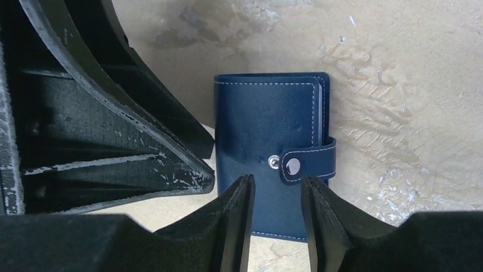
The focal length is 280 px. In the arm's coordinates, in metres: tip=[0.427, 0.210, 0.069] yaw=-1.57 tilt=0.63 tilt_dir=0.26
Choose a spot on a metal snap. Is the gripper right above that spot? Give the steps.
Metal snap: pixel (293, 165)
Spot straight below the gripper: (282, 177)
Offset right in the image ≈ 0.006 m
Offset up in the image ≈ 0.006 m
Image right, in the arm's axes = (cos(yaw), sin(yaw)) = (cos(-1.57), sin(-1.57)) = (0.001, -1.000)
Image up, in the arm's axes = (-sin(yaw), cos(yaw)) = (1.000, 0.001)
Move = offset right × image right + offset up × image up = 0.006 × (0.001, -1.000) + 0.006 × (1.000, 0.001) = (0.006, -0.006) m
Goal = tip + move = (0.427, 0.210) + (0.006, -0.006) = (0.433, 0.204) m
Distance to move = √(0.006² + (-0.006)²) = 0.008 m
Lined up (within 0.02 m)? 0.008 < 0.02, so yes
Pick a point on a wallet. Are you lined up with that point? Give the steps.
Wallet: pixel (275, 146)
Spot straight below the gripper: (282, 177)
Offset right in the image ≈ -0.005 m
Offset up in the image ≈ 0.016 m
Image right, in the arm's axes = (cos(yaw), sin(yaw)) = (cos(-1.57), sin(-1.57)) = (0.001, -1.000)
Image up, in the arm's axes = (-sin(yaw), cos(yaw)) = (1.000, 0.001)
Move = offset right × image right + offset up × image up = -0.005 × (0.001, -1.000) + 0.016 × (1.000, 0.001) = (0.016, 0.005) m
Goal = tip + move = (0.427, 0.210) + (0.016, 0.005) = (0.443, 0.215) m
Distance to move = √(0.016² + 0.005²) = 0.017 m
Lined up (within 0.02 m)? 0.017 < 0.02, so yes
